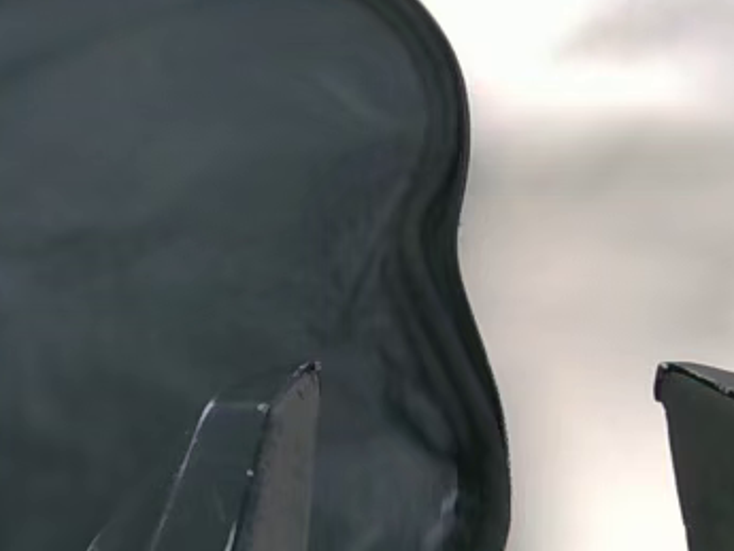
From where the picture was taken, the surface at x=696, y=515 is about 0.092 m away.
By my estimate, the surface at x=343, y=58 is 0.266 m from the camera.
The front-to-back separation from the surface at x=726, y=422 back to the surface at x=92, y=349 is 0.097 m.
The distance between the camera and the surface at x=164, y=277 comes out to 0.196 m.
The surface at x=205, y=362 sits 0.179 m from the camera.
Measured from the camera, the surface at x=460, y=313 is 0.192 m away.
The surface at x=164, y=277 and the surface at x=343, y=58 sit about 0.105 m from each other.
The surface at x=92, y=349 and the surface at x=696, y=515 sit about 0.131 m from each other.
